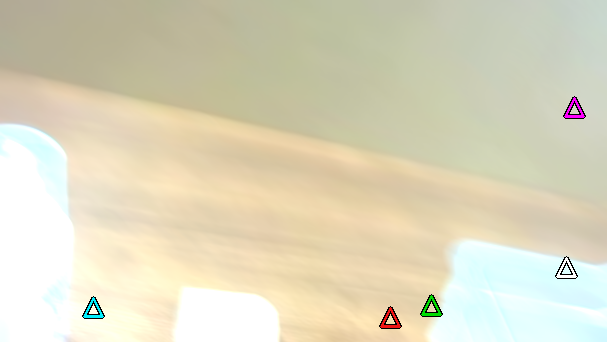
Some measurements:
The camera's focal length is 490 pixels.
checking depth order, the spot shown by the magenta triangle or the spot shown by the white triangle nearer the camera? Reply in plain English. Pretty sure it's the spot shown by the white triangle.
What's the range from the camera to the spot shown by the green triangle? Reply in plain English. Close to 39.9 centimetres.
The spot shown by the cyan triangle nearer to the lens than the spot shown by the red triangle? yes
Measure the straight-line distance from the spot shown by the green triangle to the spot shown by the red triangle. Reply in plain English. Just about 4.6 centimetres.
